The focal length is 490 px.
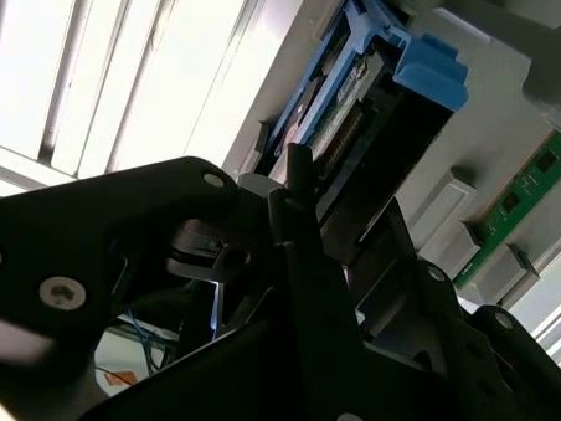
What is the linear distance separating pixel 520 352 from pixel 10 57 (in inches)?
11.32

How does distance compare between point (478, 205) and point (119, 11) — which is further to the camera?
point (478, 205)

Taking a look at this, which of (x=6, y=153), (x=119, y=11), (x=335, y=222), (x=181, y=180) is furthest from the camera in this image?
(x=6, y=153)

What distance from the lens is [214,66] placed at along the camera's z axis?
10.67 inches

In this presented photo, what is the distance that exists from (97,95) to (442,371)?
0.838 feet

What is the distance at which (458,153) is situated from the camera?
0.274 meters

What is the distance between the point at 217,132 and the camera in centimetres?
29.0

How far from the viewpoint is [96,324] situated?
6.8 centimetres

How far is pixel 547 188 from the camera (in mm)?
256

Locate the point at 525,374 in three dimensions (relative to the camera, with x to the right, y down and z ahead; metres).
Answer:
(0.055, 0.037, 0.106)

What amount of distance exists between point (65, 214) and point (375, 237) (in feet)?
0.273

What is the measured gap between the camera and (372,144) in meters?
0.126

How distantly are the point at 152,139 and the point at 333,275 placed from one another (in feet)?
0.734

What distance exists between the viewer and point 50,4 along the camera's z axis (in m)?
0.261

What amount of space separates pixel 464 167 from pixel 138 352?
123.4 centimetres

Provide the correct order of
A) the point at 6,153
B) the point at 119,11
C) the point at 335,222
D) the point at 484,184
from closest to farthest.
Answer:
the point at 335,222 < the point at 119,11 < the point at 484,184 < the point at 6,153

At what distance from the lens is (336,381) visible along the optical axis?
7.1 cm

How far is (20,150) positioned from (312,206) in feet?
0.822

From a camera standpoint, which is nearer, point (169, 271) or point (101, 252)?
point (101, 252)

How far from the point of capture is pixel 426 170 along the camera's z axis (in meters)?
0.280

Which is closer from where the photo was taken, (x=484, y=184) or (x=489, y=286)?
(x=484, y=184)

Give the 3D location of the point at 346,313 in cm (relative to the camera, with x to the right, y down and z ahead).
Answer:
(1.2, 1.8, 8.7)

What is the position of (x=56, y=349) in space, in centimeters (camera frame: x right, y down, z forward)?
(-3.0, 1.8, 6.5)
